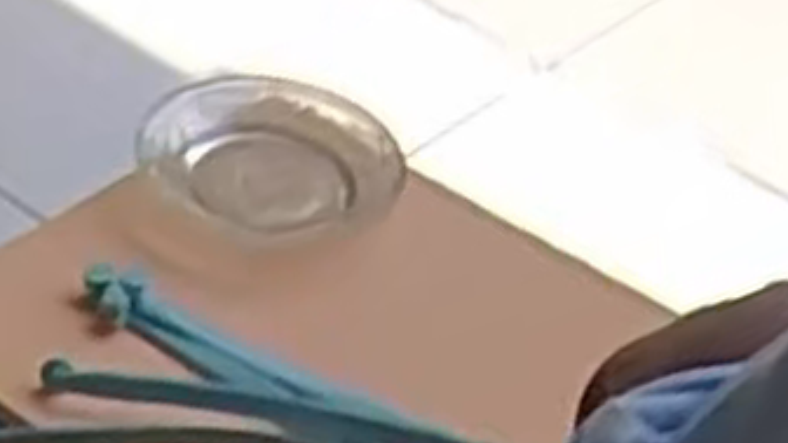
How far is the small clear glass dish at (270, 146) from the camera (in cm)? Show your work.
Opposite edges: (159, 101), (382, 212)
Actual size: about 10.8 cm
Size in pixels = sqrt((382 - 159)^2 + (212 - 101)^2) = 249 px
Focal length: about 1880 px
Depth = focal length * actual size / size in pixels = 1880 * 10.8 / 249 = 81.5 cm
